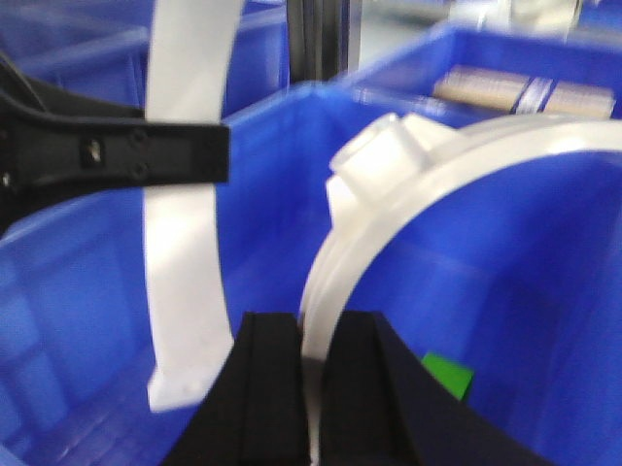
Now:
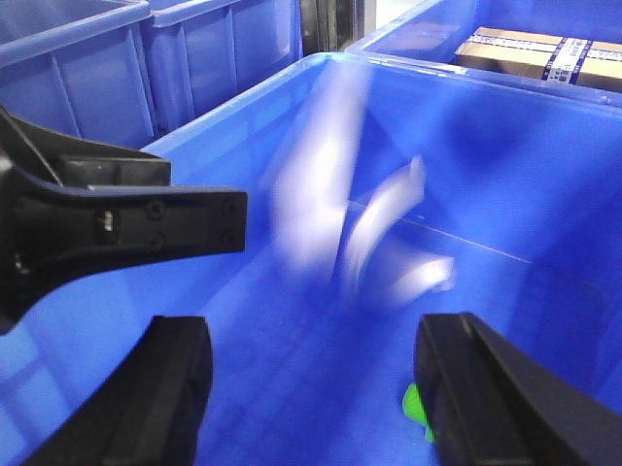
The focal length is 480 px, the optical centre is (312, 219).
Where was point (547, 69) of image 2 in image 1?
[516, 103]
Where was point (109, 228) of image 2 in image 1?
moved
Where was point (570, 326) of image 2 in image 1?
[529, 333]
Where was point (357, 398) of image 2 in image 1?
hidden
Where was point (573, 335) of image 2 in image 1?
[531, 341]
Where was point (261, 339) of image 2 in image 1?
hidden
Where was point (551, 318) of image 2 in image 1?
[511, 326]
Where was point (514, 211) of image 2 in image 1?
[480, 229]
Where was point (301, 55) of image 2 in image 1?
[290, 85]
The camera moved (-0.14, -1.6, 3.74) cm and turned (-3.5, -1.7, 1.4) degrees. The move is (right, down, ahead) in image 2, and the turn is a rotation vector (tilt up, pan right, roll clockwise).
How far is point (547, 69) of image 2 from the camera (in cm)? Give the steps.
Same point in image 1: (516, 103)
Lens distortion: small
Without the rotation = (516, 103) rotated by (3.5, 1.7, -1.4) degrees = (533, 64)
Parallax in x = 533 - 547 = -14 px
Pixels from centre = 533 - 312 = 221 px
Depth = (focal length * move right - pixels from centre * move ahead) / parallax = (480 * (-0.14) - 221 * 3.74) / (-14) = (-67.2 - 826.54) / (-14) = -893.74 / (-14) = 63.8 cm
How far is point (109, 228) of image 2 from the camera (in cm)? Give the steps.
Same point in image 1: it moved, so can't triangulate
Depth by eye ~ 12.7 cm
